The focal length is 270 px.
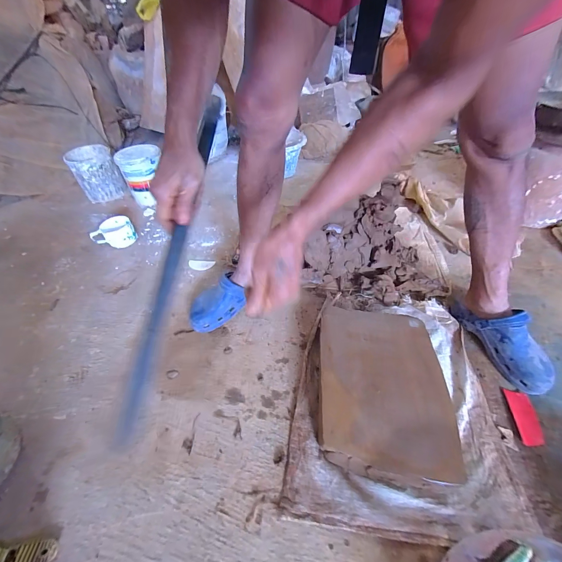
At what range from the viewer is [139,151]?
3.373ft

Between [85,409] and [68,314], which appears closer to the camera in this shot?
[85,409]

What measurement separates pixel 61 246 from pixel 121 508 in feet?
2.853

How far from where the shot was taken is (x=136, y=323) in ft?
2.398

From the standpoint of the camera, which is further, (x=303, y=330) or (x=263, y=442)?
(x=303, y=330)

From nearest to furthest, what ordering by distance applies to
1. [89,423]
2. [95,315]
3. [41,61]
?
1. [89,423]
2. [95,315]
3. [41,61]

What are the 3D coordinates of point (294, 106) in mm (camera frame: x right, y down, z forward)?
(23, -303, 462)

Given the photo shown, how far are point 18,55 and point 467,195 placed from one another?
169.1 centimetres

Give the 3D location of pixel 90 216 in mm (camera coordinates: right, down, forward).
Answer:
(-771, -263, 1079)

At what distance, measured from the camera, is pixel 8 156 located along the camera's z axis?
1088 millimetres

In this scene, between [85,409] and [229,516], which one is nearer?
[229,516]

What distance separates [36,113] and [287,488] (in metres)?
1.597

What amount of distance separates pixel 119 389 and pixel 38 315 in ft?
1.188

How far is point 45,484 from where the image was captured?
0.490m

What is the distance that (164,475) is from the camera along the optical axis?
1.646 feet

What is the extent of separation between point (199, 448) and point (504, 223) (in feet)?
2.493

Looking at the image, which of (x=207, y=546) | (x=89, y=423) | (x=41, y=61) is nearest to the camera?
(x=207, y=546)

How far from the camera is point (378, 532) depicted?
1.432ft

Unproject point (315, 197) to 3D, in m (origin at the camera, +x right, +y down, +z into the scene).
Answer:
(0.042, -0.104, 0.332)

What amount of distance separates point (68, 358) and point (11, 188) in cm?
91.2

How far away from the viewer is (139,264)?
2.919 feet

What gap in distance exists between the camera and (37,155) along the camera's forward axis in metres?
1.160

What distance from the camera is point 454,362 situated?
2.022 feet
